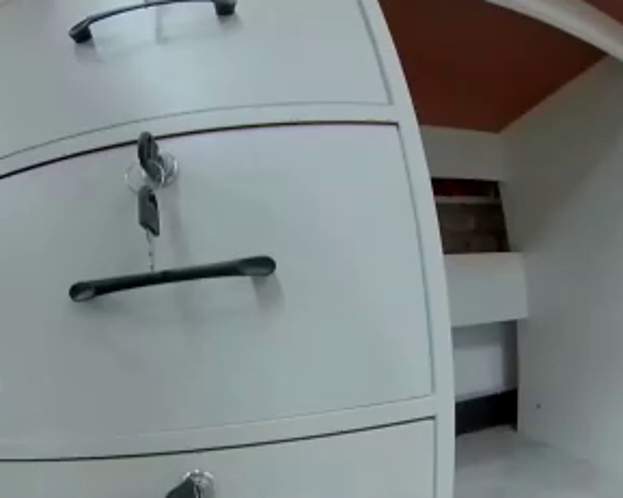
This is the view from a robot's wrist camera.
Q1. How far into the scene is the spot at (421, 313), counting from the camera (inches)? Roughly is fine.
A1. About 8 in.

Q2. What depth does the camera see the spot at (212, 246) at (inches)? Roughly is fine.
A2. Its depth is about 7 in.

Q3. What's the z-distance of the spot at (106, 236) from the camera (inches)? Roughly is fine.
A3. Roughly 7 in from the viewpoint.

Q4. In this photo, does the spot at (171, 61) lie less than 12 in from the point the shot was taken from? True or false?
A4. True

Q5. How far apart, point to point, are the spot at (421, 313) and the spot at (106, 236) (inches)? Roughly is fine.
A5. About 8 in apart.

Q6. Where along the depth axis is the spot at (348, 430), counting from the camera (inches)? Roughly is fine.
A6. Approximately 7 in.

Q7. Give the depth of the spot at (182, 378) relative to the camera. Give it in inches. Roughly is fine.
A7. Around 6 in.

